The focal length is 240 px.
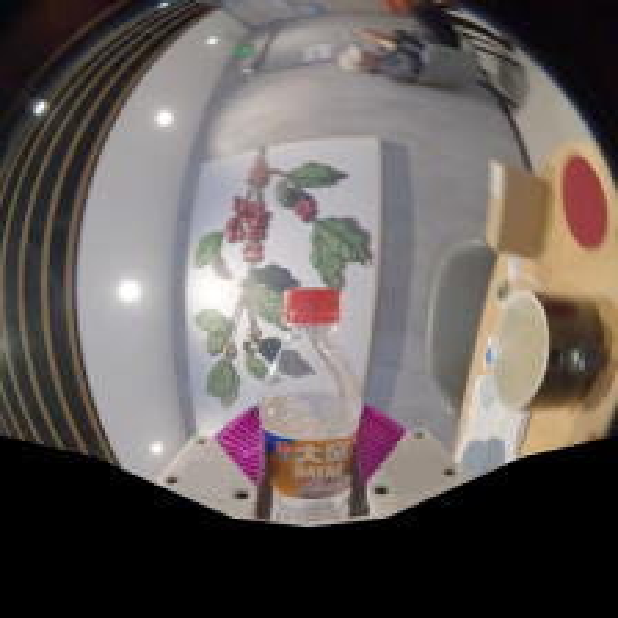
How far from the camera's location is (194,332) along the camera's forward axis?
59.21 inches

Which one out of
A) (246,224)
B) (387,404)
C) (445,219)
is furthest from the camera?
(246,224)

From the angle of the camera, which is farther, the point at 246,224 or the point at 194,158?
the point at 194,158

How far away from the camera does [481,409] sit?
0.323 meters

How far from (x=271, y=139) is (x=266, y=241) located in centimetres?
71.1

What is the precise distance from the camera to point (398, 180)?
1062 mm

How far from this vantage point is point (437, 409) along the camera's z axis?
3.622ft

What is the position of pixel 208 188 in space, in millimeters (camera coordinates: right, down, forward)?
(-682, -805, 1389)

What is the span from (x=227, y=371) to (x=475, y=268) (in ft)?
4.777

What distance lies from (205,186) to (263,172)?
1.524 ft

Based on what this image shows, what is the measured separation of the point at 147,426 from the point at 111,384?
525mm

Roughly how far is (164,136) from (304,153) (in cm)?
122.8

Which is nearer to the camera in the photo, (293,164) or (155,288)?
(293,164)

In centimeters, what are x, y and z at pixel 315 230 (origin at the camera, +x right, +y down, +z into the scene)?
(3.5, -39.6, 119.0)

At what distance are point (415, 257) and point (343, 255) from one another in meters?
0.358

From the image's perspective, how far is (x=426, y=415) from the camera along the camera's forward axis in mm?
1122

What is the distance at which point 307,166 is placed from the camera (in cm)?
116.8

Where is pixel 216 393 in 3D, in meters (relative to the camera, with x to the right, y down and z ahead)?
(-0.631, 0.582, 1.491)

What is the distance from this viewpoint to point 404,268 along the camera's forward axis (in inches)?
43.49

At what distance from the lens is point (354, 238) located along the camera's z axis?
1136mm

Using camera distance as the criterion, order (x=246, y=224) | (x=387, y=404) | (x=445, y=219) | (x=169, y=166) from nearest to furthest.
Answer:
(x=445, y=219) < (x=387, y=404) < (x=246, y=224) < (x=169, y=166)

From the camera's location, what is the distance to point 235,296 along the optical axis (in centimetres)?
137.0

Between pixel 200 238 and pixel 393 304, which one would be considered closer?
pixel 393 304
